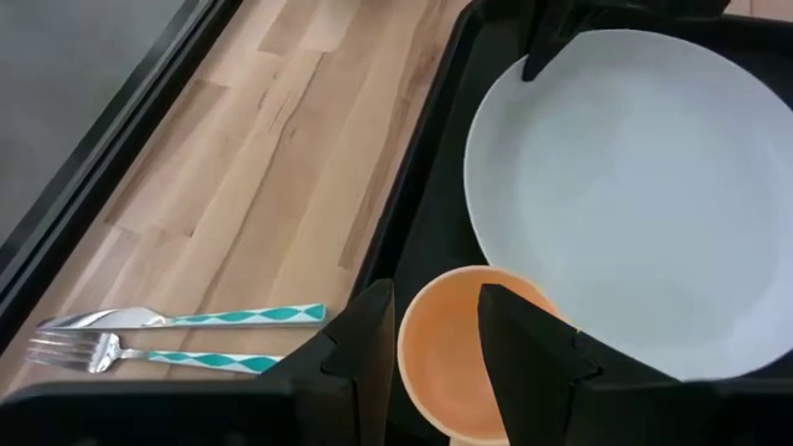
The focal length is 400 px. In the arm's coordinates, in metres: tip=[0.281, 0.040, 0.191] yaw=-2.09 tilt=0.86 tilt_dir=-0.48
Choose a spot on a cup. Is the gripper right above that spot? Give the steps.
Cup: pixel (439, 347)
Spot straight below the gripper: (432, 374)
Offset right in the image ≈ 0.005 m
Offset up in the image ≈ 0.015 m
Image right, in the arm's axes = (cos(yaw), sin(yaw)) = (cos(-2.09), sin(-2.09)) = (-0.496, -0.868)
Image up, in the arm's axes = (-sin(yaw), cos(yaw)) = (0.868, -0.496)
Move = offset right × image right + offset up × image up = 0.005 × (-0.496, -0.868) + 0.015 × (0.868, -0.496) = (0.011, -0.012) m
Goal = tip + move = (0.281, 0.040) + (0.011, -0.012) = (0.292, 0.028) m
Length of the move = √(0.011² + (-0.012)²) = 0.016 m
Lined up (within 0.02 m)? 0.016 < 0.02, so yes
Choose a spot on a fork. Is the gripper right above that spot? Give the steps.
Fork: pixel (78, 351)
Spot straight below the gripper: (432, 374)
Offset right in the image ≈ -0.265 m
Offset up in the image ≈ 0.029 m
Image right, in the arm's axes = (cos(yaw), sin(yaw)) = (cos(-2.09), sin(-2.09)) = (-0.496, -0.868)
Image up, in the arm's axes = (-sin(yaw), cos(yaw)) = (0.868, -0.496)
Move = offset right × image right + offset up × image up = -0.265 × (-0.496, -0.868) + 0.029 × (0.868, -0.496) = (0.157, 0.216) m
Goal = tip + move = (0.281, 0.040) + (0.157, 0.216) = (0.438, 0.256) m
Length of the move = √(0.157² + 0.216²) = 0.267 m
Lined up (within 0.02 m)? 0.267 ≥ 0.02, so no
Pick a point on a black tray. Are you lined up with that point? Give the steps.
Black tray: pixel (37, 248)
Spot straight below the gripper: (432, 374)
Offset right in the image ≈ -0.318 m
Offset up in the image ≈ 0.110 m
Image right, in the arm's axes = (cos(yaw), sin(yaw)) = (cos(-2.09), sin(-2.09)) = (-0.496, -0.868)
Image up, in the arm's axes = (-sin(yaw), cos(yaw)) = (0.868, -0.496)
Move = offset right × image right + offset up × image up = -0.318 × (-0.496, -0.868) + 0.110 × (0.868, -0.496) = (0.253, 0.221) m
Goal = tip + move = (0.281, 0.040) + (0.253, 0.221) = (0.534, 0.261) m
Length of the move = √(0.253² + 0.221²) = 0.336 m
Lined up (within 0.02 m)? 0.336 ≥ 0.02, so no
